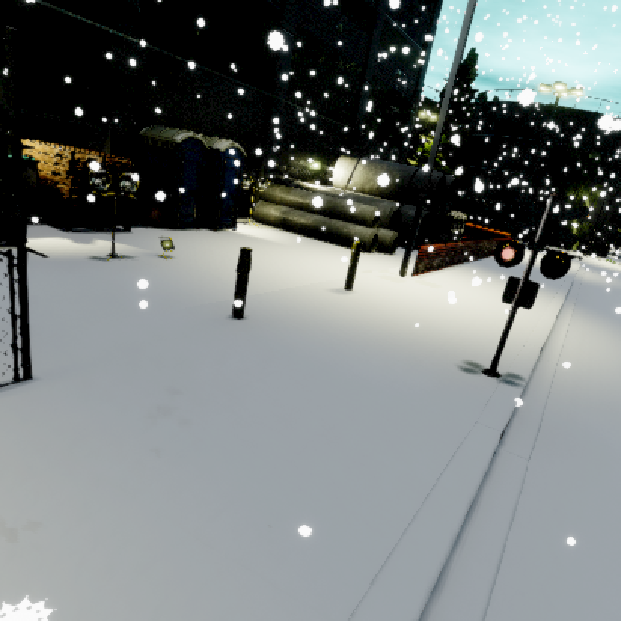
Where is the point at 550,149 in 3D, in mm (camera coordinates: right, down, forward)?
(22828, -14879, 47093)

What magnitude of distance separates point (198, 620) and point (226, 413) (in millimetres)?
2521

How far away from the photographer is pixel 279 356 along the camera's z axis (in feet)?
22.7

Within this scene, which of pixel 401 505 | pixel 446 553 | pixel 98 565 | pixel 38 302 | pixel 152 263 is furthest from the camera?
pixel 152 263

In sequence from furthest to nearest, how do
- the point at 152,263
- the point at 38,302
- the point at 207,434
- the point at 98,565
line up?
the point at 152,263, the point at 38,302, the point at 207,434, the point at 98,565

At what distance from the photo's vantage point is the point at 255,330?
7.80 meters

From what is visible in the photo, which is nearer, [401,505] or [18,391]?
[401,505]

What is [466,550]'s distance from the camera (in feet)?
12.6

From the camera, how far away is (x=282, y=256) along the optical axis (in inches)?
608

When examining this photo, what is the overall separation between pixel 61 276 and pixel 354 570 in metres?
8.10

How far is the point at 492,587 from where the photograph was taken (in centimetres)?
354

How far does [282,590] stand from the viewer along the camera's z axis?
2950mm

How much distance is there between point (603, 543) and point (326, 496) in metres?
2.88

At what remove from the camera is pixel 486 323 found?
37.3 feet

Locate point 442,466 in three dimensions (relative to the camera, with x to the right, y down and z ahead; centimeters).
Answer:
(137, 162, 478)

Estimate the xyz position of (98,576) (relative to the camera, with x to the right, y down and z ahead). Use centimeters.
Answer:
(-131, 165, 284)

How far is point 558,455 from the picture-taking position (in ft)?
19.8

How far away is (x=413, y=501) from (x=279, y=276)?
908 centimetres

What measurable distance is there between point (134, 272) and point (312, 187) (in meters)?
14.9

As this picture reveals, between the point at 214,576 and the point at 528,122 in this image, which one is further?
the point at 528,122

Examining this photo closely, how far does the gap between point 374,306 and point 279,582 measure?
822 centimetres

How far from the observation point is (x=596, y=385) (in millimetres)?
9249

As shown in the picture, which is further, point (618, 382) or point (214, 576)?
point (618, 382)
